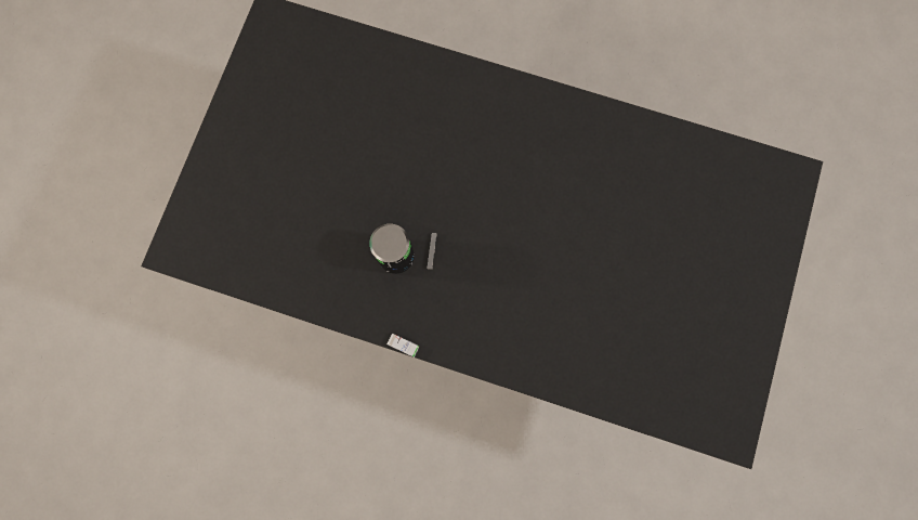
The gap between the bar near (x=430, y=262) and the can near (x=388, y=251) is 2.7 cm.
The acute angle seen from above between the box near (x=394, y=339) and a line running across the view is 25°.
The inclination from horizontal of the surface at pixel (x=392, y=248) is 0°.
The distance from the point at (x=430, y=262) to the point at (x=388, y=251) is 12.8 cm.
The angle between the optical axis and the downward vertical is 11°.
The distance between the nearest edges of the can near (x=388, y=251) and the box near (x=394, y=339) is 10.9 cm.
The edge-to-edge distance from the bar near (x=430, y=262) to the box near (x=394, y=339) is 13.3 cm.
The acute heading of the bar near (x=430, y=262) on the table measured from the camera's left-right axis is 83°.
